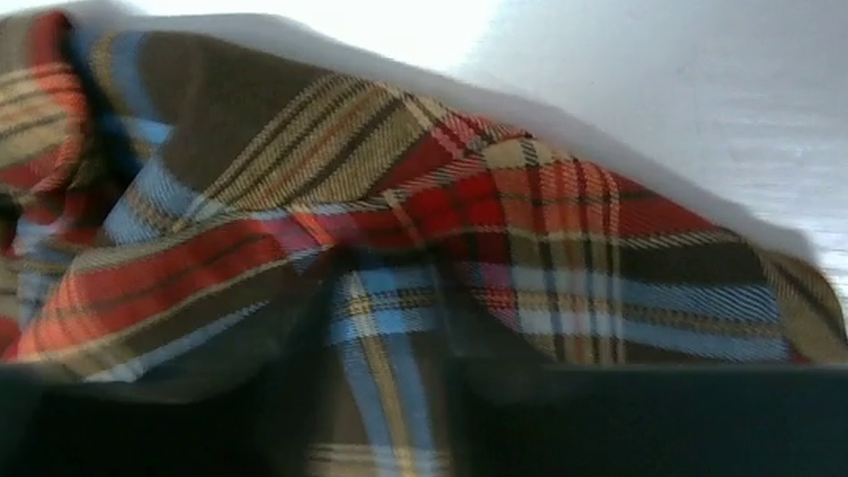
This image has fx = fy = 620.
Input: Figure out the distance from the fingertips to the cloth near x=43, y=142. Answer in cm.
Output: ~8.5cm
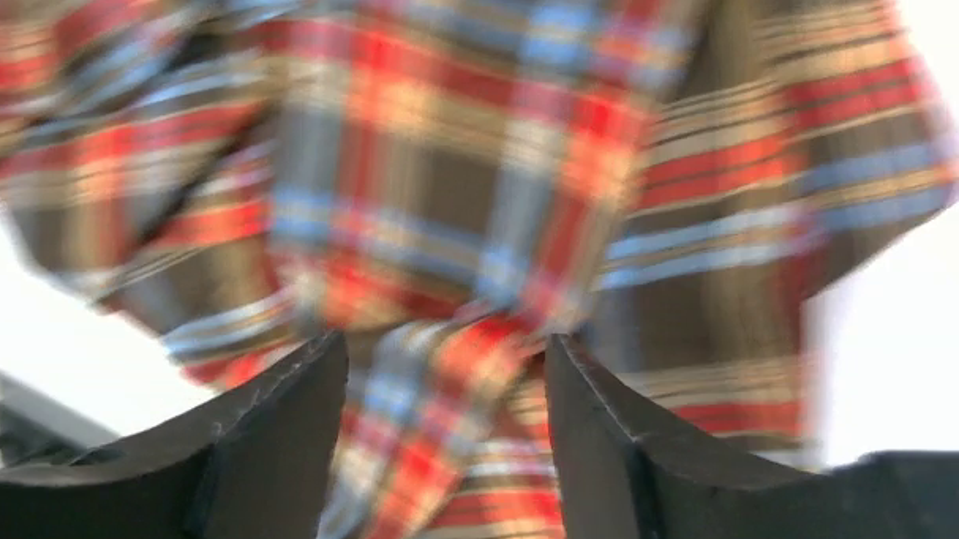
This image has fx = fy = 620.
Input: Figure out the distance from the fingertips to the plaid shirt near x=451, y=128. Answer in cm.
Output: ~17.0cm
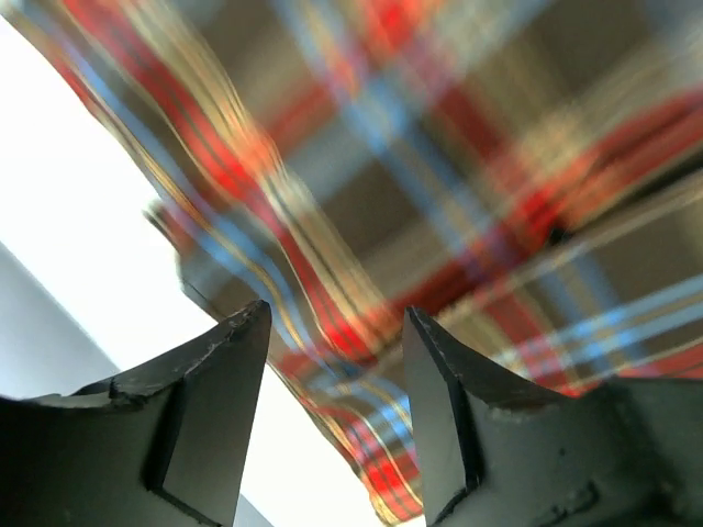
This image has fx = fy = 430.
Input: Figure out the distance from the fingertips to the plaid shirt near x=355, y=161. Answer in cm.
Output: ~9.9cm
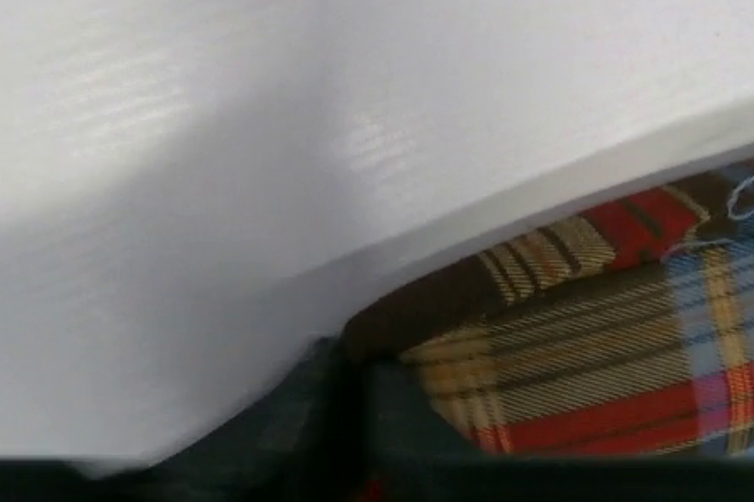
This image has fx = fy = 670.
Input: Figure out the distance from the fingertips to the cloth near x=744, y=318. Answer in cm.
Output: ~8.6cm
